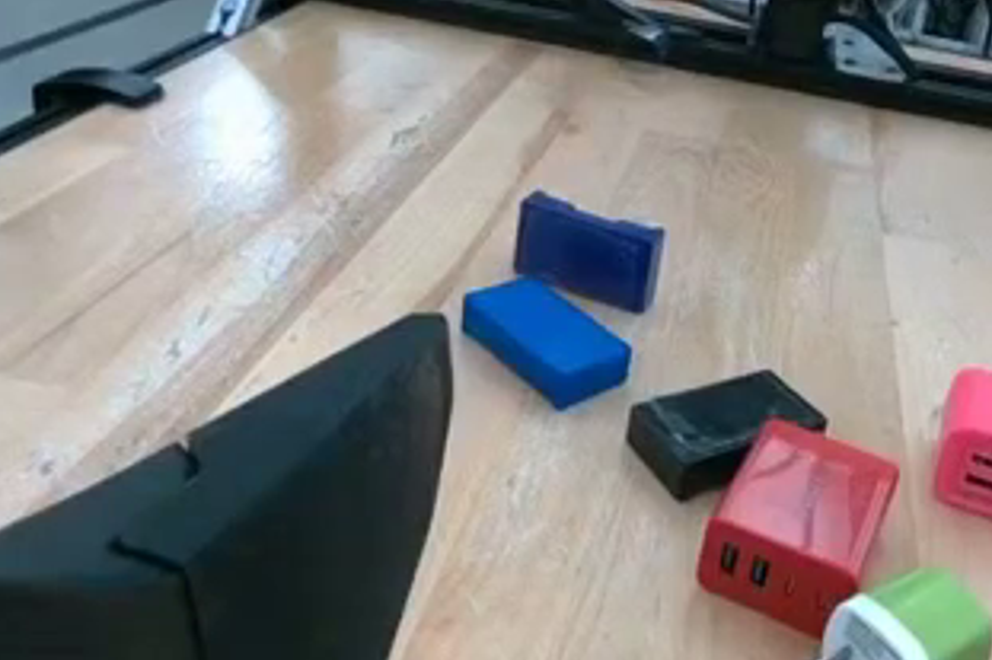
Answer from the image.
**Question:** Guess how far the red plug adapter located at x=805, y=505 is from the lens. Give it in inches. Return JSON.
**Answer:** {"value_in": 11.8}

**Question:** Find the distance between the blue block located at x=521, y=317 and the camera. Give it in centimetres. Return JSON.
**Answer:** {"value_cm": 39.0}

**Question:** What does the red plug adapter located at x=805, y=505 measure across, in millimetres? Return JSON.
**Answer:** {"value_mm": 42}

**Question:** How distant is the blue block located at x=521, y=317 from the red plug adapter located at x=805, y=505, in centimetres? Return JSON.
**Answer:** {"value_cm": 13.7}

